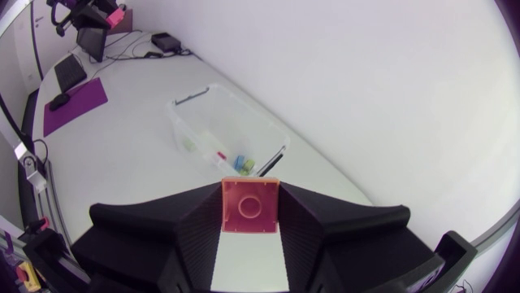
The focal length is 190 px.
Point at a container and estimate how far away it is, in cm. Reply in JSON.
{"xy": [231, 142], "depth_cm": 58.6}
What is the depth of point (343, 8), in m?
0.423
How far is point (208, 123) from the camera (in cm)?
61.0
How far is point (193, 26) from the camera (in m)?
0.904
